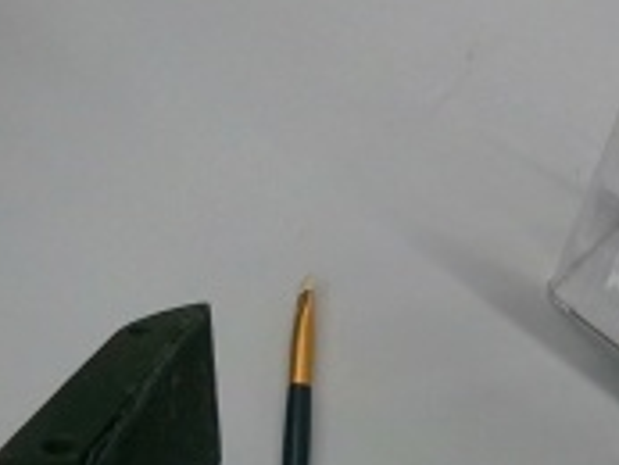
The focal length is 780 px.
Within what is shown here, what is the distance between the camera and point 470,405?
0.787ft

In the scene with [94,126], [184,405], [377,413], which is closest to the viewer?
[184,405]

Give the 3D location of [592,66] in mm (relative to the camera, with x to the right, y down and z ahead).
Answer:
(125, -74, 339)

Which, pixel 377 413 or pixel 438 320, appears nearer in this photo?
pixel 377 413

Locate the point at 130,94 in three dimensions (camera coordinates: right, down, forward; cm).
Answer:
(-7.0, -5.4, 32.9)

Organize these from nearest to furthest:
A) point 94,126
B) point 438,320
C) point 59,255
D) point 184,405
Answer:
point 184,405 → point 438,320 → point 59,255 → point 94,126

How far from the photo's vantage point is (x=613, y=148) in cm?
20.6

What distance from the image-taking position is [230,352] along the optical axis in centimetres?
25.5

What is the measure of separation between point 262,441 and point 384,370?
4.5 centimetres

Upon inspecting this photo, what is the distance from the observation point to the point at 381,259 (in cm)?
27.6

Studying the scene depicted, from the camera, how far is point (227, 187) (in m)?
0.298

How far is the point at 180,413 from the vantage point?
9.0 cm

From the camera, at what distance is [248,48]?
34.6 centimetres

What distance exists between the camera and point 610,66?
339mm

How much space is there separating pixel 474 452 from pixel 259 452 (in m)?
0.065

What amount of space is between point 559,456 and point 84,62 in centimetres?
24.5

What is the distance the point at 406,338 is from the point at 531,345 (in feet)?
0.139

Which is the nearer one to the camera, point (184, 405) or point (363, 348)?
point (184, 405)

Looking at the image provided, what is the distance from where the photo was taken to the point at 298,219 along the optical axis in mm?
288

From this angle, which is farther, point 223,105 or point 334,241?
point 223,105

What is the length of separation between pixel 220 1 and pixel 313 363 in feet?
0.624

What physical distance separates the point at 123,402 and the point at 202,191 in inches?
8.74

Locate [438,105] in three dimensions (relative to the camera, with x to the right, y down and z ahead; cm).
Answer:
(5.4, -5.2, 32.4)
